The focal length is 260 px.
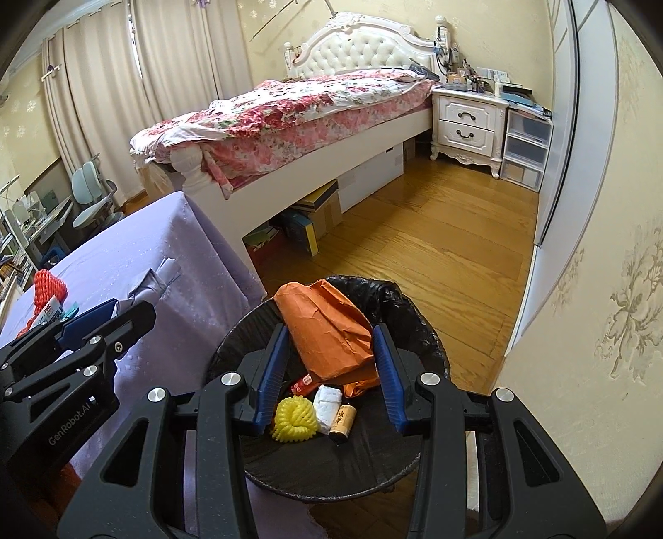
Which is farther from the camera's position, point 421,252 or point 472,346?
point 421,252

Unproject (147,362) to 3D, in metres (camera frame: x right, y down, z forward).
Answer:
(-0.146, 0.074, 0.152)

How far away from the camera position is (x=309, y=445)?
0.851 feet

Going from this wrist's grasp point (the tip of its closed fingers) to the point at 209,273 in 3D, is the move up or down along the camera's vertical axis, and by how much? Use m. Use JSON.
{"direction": "up", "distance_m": 0.029}

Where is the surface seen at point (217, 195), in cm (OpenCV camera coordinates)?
(-33.1, -21.0, 66.3)

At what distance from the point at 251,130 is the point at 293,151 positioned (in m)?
0.219

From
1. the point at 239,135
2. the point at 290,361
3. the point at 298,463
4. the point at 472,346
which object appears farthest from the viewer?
the point at 472,346

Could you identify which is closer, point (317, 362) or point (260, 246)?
point (317, 362)

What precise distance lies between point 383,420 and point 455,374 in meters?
0.510

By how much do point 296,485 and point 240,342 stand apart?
0.632 ft

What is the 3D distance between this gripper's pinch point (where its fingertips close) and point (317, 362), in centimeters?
2.8

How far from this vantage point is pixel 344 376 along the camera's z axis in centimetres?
10.5

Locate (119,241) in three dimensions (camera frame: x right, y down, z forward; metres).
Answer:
(-0.320, -0.040, 0.283)

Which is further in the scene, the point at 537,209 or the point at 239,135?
the point at 537,209

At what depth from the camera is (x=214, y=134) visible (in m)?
0.561

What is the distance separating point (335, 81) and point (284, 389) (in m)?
1.655

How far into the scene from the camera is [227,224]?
0.730 meters

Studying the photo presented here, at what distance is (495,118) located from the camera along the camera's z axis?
116.2cm

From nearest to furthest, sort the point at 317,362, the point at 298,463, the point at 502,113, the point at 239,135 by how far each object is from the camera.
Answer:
the point at 317,362 → the point at 298,463 → the point at 239,135 → the point at 502,113

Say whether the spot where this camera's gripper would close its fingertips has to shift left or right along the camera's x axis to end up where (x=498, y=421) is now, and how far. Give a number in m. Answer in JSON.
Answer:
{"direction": "right", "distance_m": 0.047}

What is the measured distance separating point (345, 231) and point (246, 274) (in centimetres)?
73.5

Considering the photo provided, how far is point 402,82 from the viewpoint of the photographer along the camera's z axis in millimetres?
1168

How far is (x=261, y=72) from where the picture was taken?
2577 millimetres

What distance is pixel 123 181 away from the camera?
1.989 m

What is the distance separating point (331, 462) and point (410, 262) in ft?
2.843

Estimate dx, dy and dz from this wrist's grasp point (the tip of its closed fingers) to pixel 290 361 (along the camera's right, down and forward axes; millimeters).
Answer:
(-60, 95, 209)

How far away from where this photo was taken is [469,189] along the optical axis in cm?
134.7
